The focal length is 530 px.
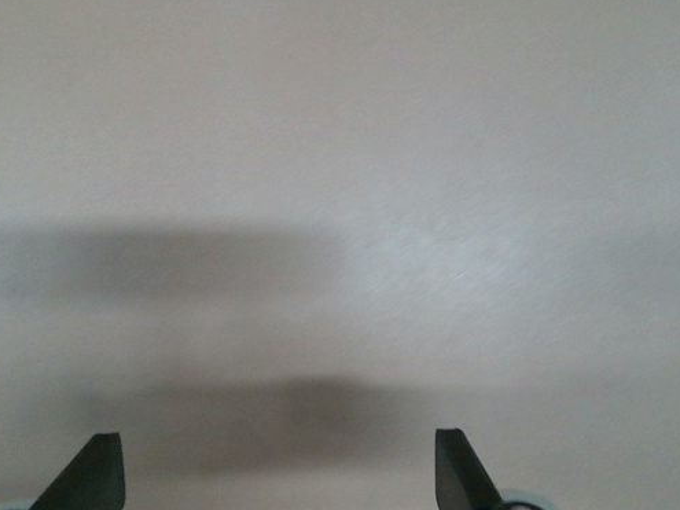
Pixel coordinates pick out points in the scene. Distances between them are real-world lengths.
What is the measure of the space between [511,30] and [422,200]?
0.08 m

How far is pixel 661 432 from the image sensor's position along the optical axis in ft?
0.75

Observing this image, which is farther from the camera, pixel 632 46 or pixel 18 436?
pixel 632 46

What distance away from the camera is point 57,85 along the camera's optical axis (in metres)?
0.21

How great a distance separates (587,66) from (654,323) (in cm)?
11.2

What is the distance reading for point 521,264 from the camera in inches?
8.80

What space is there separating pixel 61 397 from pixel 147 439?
0.04 meters

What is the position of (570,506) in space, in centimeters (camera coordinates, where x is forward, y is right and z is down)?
(22.5, 9.6, 10.5)

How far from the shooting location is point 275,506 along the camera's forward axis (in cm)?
21.5

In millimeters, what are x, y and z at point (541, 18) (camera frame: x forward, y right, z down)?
(226, 85, -100)

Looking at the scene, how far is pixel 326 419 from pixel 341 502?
0.03 metres

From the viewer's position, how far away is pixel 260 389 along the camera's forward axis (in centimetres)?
21.5

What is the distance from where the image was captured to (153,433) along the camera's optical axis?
0.21m

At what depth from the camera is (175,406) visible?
21.2 cm

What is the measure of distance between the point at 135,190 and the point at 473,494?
0.543 feet

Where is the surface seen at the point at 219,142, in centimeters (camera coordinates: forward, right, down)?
(21.5, -5.0, -4.6)

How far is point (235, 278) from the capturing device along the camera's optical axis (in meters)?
0.21

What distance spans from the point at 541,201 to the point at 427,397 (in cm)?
9.4

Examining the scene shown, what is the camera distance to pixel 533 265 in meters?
0.22
